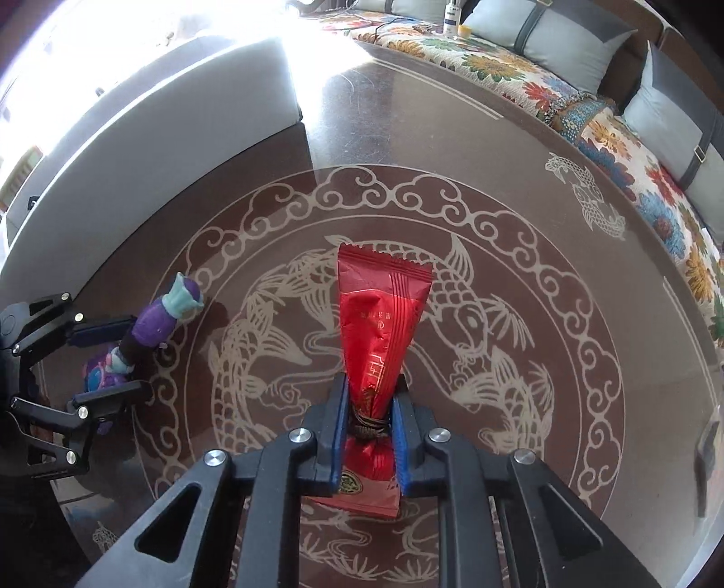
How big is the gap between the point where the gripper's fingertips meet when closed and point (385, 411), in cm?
2.8

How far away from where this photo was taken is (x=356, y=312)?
9.7 cm

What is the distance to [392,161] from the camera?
18.9 cm

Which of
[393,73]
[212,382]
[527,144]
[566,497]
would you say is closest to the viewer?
[566,497]

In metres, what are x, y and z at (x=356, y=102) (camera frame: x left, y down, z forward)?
(0.010, -0.209, 0.223)

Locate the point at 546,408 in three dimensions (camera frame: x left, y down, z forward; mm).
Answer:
(-102, 56, 127)

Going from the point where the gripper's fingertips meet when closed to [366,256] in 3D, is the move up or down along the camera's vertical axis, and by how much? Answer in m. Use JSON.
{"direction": "up", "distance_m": 0.056}

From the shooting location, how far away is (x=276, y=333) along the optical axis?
0.476 feet

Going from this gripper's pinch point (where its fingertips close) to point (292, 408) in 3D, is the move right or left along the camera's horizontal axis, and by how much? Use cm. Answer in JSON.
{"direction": "left", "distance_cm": 3.8}

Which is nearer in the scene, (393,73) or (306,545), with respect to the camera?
(306,545)

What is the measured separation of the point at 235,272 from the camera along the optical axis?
0.521ft

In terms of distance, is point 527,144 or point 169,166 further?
point 527,144

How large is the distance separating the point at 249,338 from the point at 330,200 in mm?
103

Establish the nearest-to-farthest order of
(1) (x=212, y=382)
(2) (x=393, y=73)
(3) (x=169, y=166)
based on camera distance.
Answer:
(1) (x=212, y=382) → (3) (x=169, y=166) → (2) (x=393, y=73)

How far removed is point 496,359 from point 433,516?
9.1 centimetres

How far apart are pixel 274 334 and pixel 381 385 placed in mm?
74

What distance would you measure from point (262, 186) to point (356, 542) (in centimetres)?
23.7

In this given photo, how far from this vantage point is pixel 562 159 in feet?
0.659

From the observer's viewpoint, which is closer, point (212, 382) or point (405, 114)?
point (212, 382)

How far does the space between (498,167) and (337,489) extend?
0.239 metres

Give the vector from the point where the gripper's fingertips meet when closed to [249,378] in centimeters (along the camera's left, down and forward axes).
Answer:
(6.4, 0.0, 0.8)

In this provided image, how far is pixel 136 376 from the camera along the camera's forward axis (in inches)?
5.33

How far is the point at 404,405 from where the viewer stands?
9.6 centimetres

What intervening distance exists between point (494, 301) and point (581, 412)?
0.093m

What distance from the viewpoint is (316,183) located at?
0.182m

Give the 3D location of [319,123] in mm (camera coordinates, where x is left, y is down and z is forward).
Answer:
(43, -171, 210)

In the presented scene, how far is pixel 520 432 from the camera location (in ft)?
0.407
